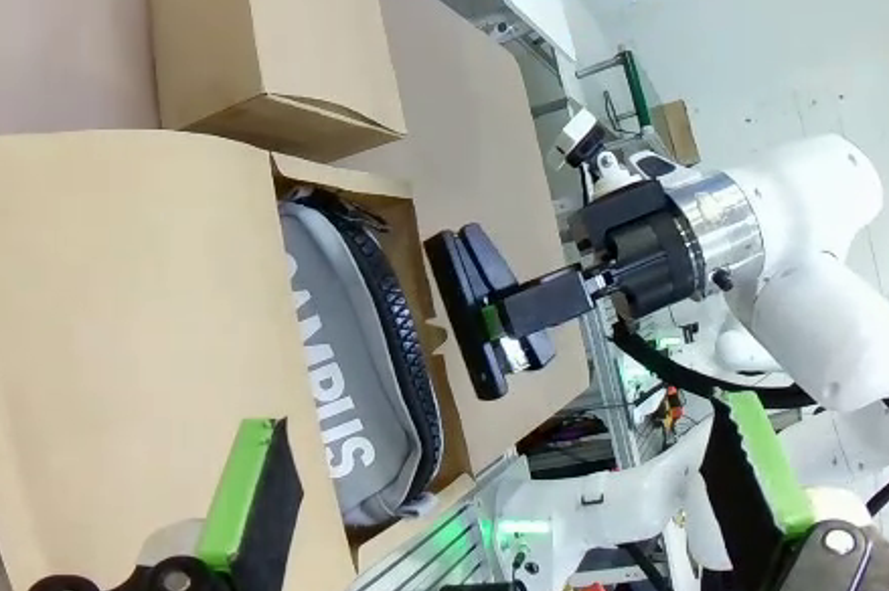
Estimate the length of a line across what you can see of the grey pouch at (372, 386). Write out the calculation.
Physical size ≈ 20.7 cm
Opposite edges: (331, 194), (399, 513)
Size in pixels = √((399 − 331)² + (513 − 194)²) = 326 px
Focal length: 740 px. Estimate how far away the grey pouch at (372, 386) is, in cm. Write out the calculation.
Distance from the camera = focal length × physical size / size in pixels = 740 × 20.7 / 326 = 47.0 cm
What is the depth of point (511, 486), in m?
1.08
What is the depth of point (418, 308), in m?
0.56
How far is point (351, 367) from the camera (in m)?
0.45
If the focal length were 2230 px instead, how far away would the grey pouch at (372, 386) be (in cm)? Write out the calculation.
Distance from the camera = focal length × physical size / size in pixels = 2230 × 20.7 / 326 = 141.6 cm
